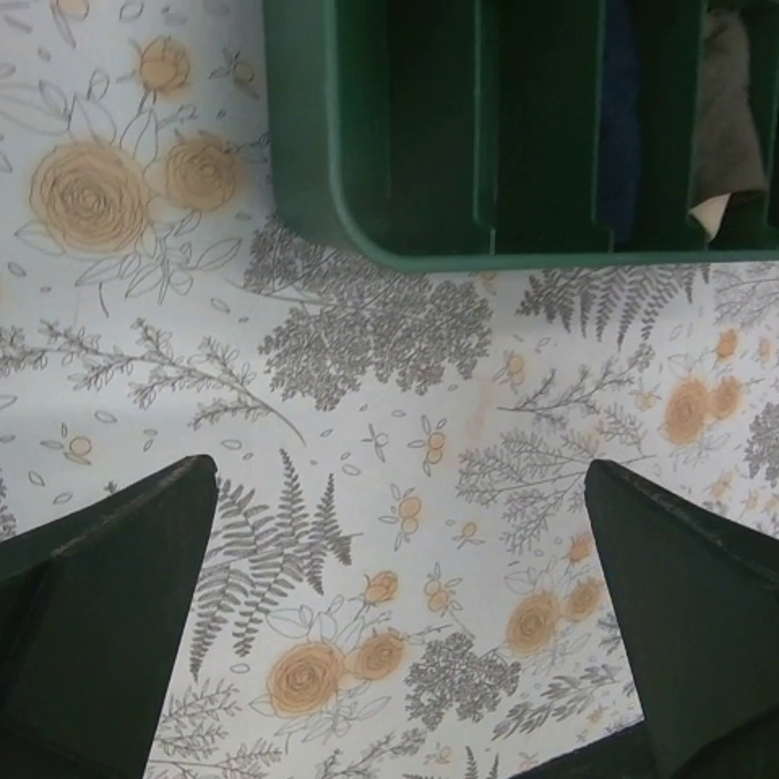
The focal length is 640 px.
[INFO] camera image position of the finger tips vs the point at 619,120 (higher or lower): lower
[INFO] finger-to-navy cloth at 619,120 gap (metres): 0.214
